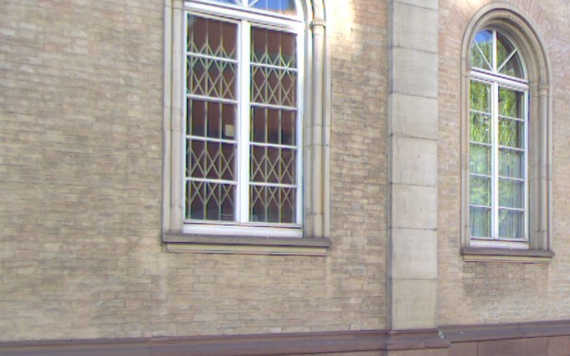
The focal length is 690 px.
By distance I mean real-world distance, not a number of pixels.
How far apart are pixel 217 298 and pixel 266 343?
0.59 metres

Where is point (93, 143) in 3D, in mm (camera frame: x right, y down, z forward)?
(-1547, -250, 6092)

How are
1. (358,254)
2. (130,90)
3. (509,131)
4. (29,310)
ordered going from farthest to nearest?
(509,131), (358,254), (130,90), (29,310)

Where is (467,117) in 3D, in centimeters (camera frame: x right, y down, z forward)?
(232, -75, 870)

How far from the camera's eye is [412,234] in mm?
6890

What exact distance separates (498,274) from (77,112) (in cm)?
485

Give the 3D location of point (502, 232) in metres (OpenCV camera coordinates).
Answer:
(2.75, 0.64, 8.44)

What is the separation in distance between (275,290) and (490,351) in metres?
2.86

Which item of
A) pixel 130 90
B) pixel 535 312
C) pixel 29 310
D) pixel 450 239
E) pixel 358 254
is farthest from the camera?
pixel 535 312

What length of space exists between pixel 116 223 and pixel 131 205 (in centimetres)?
20

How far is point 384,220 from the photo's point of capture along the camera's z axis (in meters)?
6.82

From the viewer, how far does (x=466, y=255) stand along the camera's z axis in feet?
25.1

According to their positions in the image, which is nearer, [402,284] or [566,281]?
[402,284]

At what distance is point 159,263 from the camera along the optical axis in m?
6.13

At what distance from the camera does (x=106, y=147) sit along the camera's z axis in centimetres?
613

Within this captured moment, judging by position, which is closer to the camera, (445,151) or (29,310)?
(29,310)

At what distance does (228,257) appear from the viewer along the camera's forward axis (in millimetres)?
6356

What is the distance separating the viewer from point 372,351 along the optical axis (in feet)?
21.7

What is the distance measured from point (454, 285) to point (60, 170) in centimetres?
417

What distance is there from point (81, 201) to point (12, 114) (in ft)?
2.63

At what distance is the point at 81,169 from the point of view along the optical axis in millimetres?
6014

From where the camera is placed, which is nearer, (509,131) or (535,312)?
(535,312)

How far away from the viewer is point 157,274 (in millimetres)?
6093
